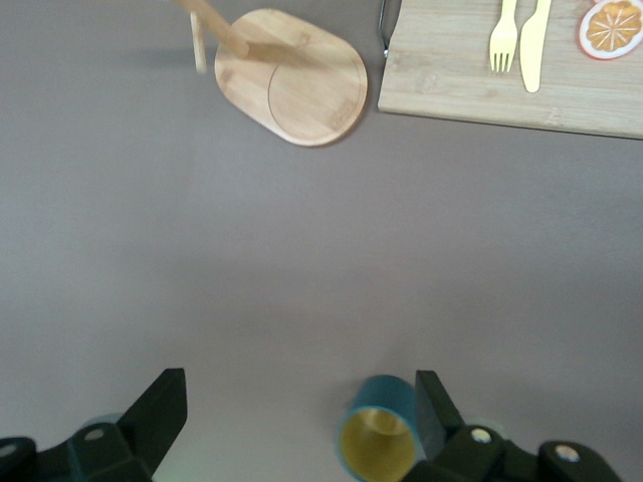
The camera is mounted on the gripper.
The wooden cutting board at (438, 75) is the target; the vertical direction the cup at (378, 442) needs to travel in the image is up.
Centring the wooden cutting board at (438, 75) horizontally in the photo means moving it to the left.
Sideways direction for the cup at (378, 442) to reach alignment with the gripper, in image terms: left.
